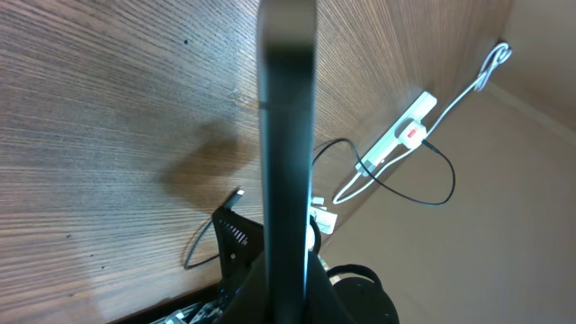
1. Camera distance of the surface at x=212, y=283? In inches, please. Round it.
I'd estimate 21 inches.
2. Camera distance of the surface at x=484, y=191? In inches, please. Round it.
I'd estimate 33 inches.
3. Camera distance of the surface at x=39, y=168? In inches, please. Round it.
I'd estimate 7 inches.
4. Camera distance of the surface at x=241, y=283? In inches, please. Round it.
I'd estimate 11 inches.
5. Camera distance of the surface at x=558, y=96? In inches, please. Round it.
I'd estimate 28 inches.
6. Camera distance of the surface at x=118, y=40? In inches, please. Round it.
I'd estimate 6 inches.
